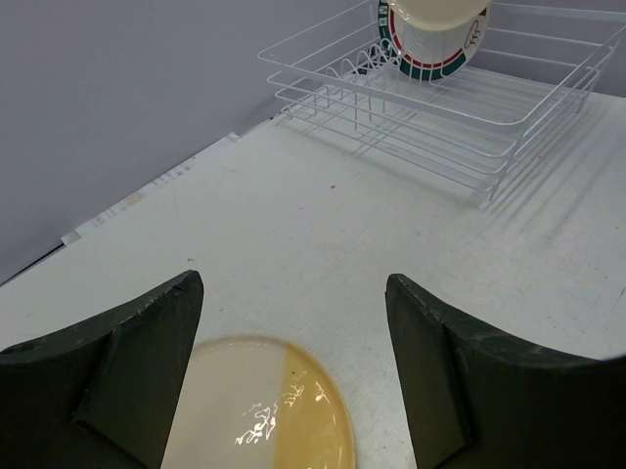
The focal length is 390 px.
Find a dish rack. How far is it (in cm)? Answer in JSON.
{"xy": [485, 142], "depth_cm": 52.9}
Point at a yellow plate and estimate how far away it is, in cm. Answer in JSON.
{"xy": [261, 405], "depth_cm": 33.1}
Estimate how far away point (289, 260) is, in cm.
44.0
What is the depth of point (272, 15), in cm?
63.9
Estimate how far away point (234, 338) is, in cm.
38.2
